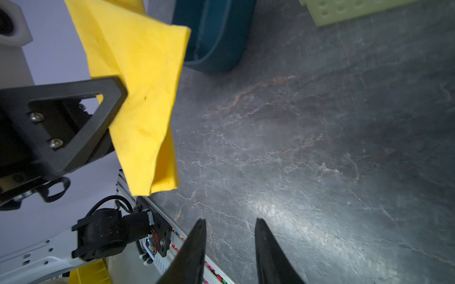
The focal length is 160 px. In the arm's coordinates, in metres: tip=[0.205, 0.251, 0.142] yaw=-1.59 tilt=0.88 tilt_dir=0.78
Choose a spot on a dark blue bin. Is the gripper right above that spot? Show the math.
Dark blue bin: pixel (218, 49)
Going straight down, the gripper lands at: (300, 188)
Gap right in the image: about -0.087 m
Gap up in the image: about 0.181 m
Image right, in the arm's axes = (cos(yaw), sin(yaw)) = (cos(-1.59), sin(-1.59)) = (-0.019, -1.000)
Image up, in the arm's axes = (-sin(yaw), cos(yaw)) = (1.000, -0.019)
Move = gap right * image right + gap up * image up = -0.087 * (-0.019, -1.000) + 0.181 * (1.000, -0.019) = (0.183, 0.084) m
New position = tip + move = (0.205, 0.251) + (0.183, 0.084) = (0.388, 0.335) m
Distance to move = sqrt(0.183^2 + 0.084^2) = 0.201 m
Lined up (within 0.02 m)? 0.201 >= 0.02, so no
